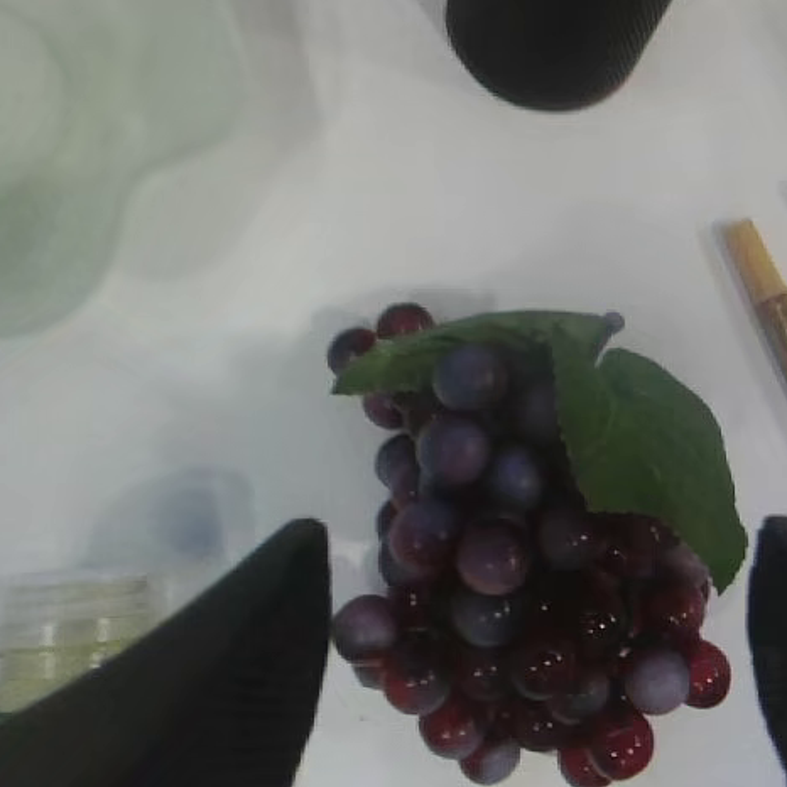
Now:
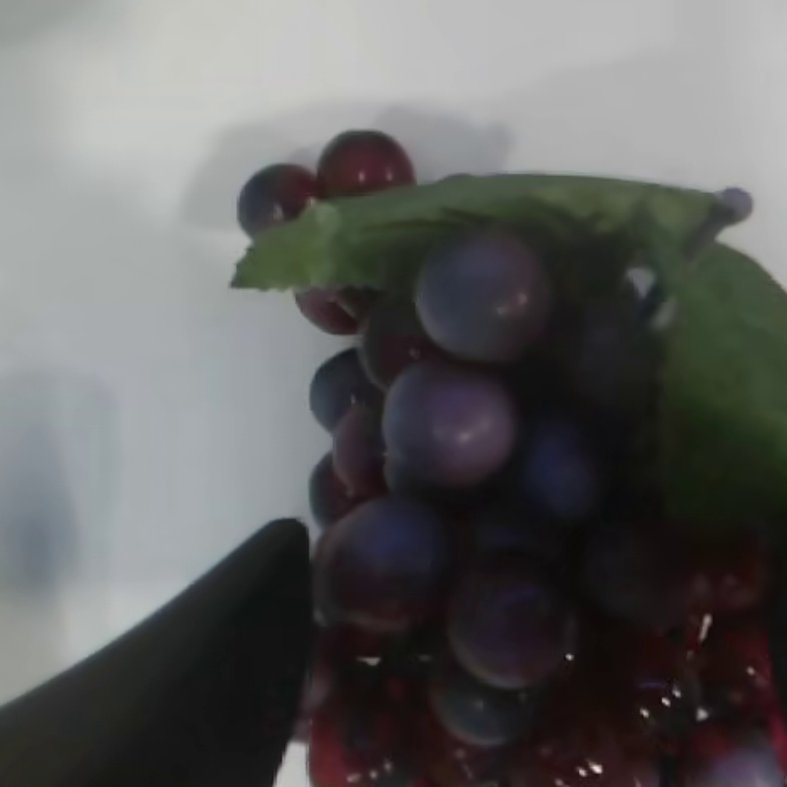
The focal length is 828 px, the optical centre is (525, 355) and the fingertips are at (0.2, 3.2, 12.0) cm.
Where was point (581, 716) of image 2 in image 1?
[548, 634]
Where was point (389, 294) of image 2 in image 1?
[421, 391]
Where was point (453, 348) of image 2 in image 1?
[453, 406]
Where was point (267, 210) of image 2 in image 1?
[346, 355]
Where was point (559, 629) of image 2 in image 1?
[521, 559]
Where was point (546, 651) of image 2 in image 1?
[515, 570]
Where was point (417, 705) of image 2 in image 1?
[448, 639]
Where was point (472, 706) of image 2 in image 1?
[477, 619]
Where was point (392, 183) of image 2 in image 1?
[421, 331]
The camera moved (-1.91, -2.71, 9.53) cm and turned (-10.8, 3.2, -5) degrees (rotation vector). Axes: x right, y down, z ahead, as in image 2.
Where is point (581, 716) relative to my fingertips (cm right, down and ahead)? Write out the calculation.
In image 1: (548, 634)
Lens distortion: small
Without the rotation = (548, 634) rotated by (10.8, -3.2, 5) degrees = (485, 468)
Shift in y = 468 - 716 = -248 px
Pixels from centre = 468 - 355 = 113 px
Depth = (focal length * move down - pixels from centre * move ahead) / shift = (828 * (-2.71) - 113 * 9.53) / (-248) = (-2243.88 - 1076.89) / (-248) = -3320.77 / (-248) = 13.4 cm
Right of the camera = (x - centre x) * depth / focal length = (581 - 525) * 13.4 / 828 = 0.9 cm
Down from the camera = (y - centre y) * depth / focal length = (716 - 355) * 13.4 / 828 = 5.8 cm
Offset = (right, down, depth) - fingertips = (0.9, 5.8, 13.4) - (0.2, 3.2, 12.0) = (0.7, 2.6, 1.4) cm
Between the fingers? no
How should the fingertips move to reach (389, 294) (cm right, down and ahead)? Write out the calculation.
In image 1: (421, 391)
Lens distortion: small
Without the rotation = (421, 391) rotated by (10.8, -3.2, 5) degrees = (376, 222)
Shift in y = 222 - 294 = -72 px
Pixels from centre = 222 - 355 = -133 px
Depth = (focal length * move down - pixels from centre * move ahead) / shift = (828 * (-2.71) - (-133) * 9.53) / (-72) = (-2243.88 - (-1267.49)) / (-72) = -976.39 / (-72) = 13.6 cm
Right of the camera = (x - centre x) * depth / focal length = (389 - 525) * 13.6 / 828 = -2.2 cm
Down from the camera = (y - centre y) * depth / focal length = (294 - 355) * 13.6 / 828 = -1.0 cm
Offset = (right, down, depth) - fingertips = (-2.2, -1.0, 13.6) - (0.2, 3.2, 12.0) = (-2.4, -4.2, 1.6) cm
Between the fingers? no
